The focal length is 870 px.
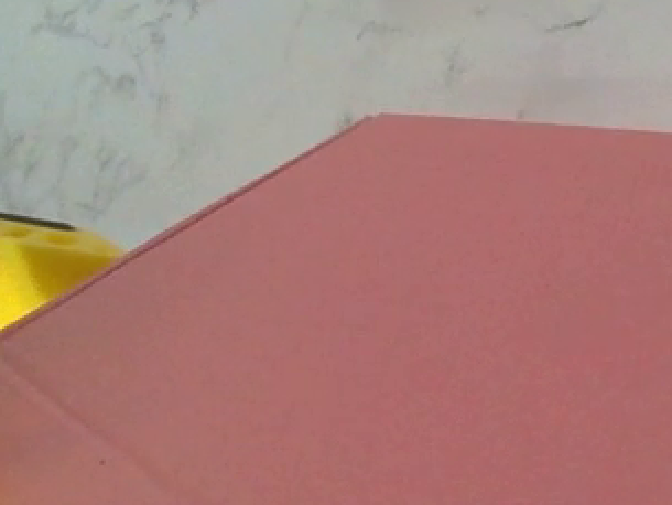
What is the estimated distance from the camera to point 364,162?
225 millimetres

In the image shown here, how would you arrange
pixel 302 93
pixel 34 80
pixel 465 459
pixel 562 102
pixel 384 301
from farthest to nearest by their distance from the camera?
1. pixel 34 80
2. pixel 302 93
3. pixel 562 102
4. pixel 384 301
5. pixel 465 459

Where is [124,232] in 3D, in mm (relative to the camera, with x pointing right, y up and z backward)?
(-105, 9, -464)

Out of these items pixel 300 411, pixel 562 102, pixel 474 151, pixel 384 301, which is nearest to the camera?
pixel 300 411

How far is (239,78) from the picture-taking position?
15.62 inches

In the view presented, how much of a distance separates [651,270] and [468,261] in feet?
0.123

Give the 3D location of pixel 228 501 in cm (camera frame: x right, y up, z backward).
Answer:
(-1.6, -3.7, -13.1)

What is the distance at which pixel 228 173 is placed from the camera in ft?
1.294

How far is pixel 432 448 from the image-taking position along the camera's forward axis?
0.405ft

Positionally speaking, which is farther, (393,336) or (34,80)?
(34,80)

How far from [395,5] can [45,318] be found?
17.6 centimetres

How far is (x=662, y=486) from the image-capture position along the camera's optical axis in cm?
10.1

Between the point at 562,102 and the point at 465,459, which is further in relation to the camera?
the point at 562,102

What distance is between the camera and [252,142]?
0.382m

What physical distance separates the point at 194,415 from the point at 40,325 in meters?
0.069

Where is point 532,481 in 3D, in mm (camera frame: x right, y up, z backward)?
(26, -30, -110)

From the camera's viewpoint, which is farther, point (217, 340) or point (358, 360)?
point (217, 340)

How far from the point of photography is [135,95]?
1.555 ft

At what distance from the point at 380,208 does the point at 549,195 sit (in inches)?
1.63

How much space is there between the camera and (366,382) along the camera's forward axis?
14.4cm

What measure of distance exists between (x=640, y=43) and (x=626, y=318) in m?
0.131

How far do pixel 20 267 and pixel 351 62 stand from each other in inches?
5.76

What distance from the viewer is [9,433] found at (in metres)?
0.170
